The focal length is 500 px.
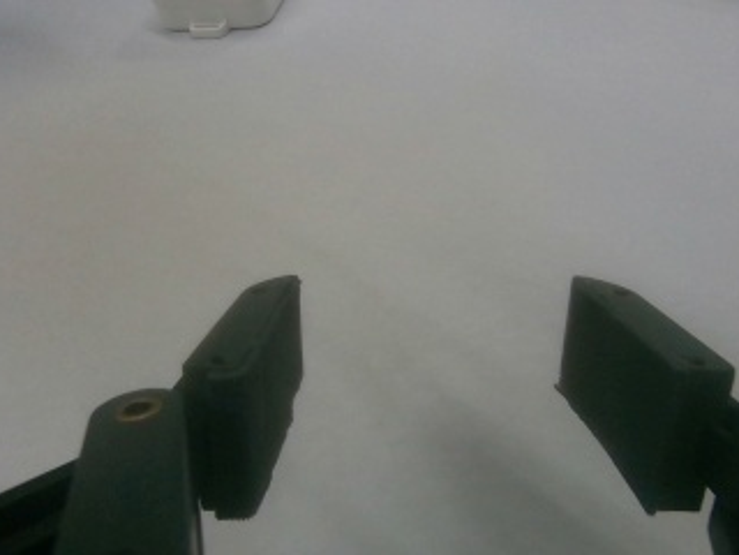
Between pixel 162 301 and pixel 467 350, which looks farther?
pixel 162 301

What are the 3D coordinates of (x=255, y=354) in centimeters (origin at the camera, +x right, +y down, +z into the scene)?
(-1.7, 1.1, 7.4)

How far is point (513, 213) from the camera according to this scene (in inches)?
7.30

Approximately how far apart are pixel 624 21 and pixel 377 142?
0.16 m

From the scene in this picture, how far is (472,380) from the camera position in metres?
0.15

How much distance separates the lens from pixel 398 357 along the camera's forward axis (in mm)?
155

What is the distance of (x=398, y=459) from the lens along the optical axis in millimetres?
136

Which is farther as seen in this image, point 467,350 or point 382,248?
point 382,248

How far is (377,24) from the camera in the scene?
281 millimetres

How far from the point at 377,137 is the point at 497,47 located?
0.09 m

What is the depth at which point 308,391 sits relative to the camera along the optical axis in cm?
15.1

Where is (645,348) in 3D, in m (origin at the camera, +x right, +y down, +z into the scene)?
(0.042, 0.011, 0.075)

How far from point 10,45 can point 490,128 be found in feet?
1.00

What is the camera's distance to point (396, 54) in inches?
10.24

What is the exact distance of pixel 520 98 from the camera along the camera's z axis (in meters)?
0.23

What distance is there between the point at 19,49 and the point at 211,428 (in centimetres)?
34.9

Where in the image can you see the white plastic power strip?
(220, 10)

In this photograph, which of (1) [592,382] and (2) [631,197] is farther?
(2) [631,197]
